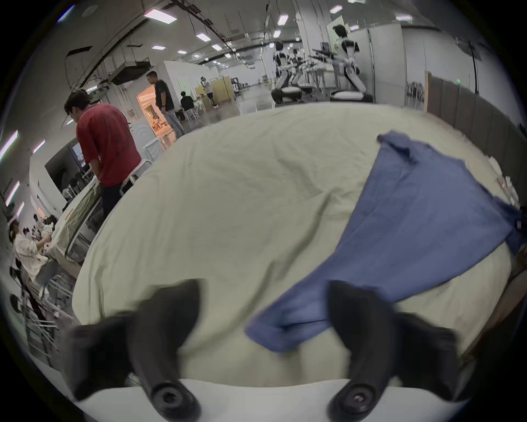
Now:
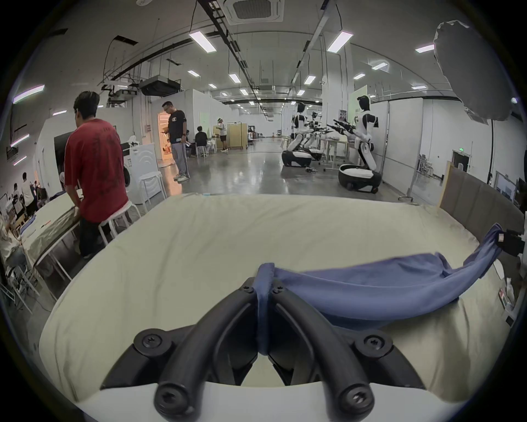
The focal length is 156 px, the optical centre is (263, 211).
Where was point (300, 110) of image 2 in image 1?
[279, 48]
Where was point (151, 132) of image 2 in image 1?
[135, 115]
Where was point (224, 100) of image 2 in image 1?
[199, 61]
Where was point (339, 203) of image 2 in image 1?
[323, 104]
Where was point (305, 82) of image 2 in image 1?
[279, 23]
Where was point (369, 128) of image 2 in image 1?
[350, 53]
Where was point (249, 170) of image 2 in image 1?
[242, 115]
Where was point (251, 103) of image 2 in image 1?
[227, 56]
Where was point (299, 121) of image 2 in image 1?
[281, 59]
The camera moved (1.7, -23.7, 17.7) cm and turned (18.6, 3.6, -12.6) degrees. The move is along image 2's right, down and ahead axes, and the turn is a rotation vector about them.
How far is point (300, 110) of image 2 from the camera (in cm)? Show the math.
Same point in image 1: (279, 48)
Lens distortion: too large to triangulate
Depth ≈ 315.4 cm
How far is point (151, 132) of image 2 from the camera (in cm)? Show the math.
Same point in image 1: (135, 115)
Lens distortion: too large to triangulate
Depth ≈ 540.3 cm
